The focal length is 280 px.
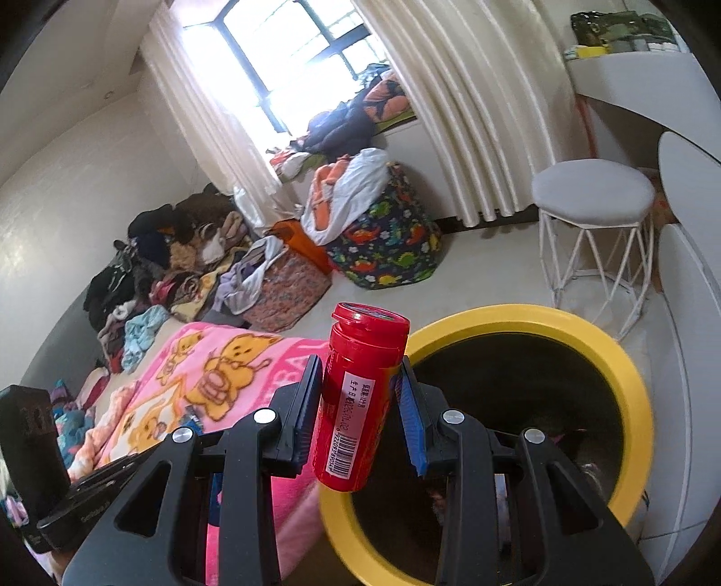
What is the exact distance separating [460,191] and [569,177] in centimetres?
60.2

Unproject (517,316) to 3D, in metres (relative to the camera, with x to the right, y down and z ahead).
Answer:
(0.150, 0.020, 0.232)

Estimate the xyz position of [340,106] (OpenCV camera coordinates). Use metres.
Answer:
(-0.106, -1.110, 1.350)

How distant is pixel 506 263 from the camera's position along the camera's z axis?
1.05m

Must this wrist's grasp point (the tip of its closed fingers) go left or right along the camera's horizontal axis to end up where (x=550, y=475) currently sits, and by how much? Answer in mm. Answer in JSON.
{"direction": "right", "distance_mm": 52}

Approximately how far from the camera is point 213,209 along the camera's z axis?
168.9cm

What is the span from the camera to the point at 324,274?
171.1 cm

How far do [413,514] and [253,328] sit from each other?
1.49 meters

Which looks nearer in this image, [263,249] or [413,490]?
[413,490]

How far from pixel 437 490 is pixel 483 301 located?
829 mm

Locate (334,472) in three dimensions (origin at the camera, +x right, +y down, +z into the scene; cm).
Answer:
(-1.1, 8.2, 10.9)

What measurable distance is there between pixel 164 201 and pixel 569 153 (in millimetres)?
2977

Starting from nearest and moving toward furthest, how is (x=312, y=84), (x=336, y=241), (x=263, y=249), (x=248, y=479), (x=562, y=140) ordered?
1. (x=248, y=479)
2. (x=562, y=140)
3. (x=336, y=241)
4. (x=263, y=249)
5. (x=312, y=84)

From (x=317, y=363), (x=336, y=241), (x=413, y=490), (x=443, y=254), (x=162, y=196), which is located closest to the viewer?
(x=317, y=363)

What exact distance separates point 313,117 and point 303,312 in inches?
49.17

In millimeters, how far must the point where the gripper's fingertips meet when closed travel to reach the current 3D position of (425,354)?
158

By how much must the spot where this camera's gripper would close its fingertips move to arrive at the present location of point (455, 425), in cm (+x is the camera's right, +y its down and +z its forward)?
(2.8, 0.3, -5.6)

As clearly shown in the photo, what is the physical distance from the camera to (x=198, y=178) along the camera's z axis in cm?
186.6

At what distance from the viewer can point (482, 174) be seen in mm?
996

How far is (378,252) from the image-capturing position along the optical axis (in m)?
1.16

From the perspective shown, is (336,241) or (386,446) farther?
(336,241)

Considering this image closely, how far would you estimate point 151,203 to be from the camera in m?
1.92

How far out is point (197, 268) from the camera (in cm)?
161.1

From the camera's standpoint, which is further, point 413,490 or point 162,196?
point 162,196

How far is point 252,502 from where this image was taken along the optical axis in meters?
0.04

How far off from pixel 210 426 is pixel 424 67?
1241 millimetres

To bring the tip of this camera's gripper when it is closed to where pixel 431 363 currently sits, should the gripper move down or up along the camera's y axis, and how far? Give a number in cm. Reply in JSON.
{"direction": "down", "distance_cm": 3.4}
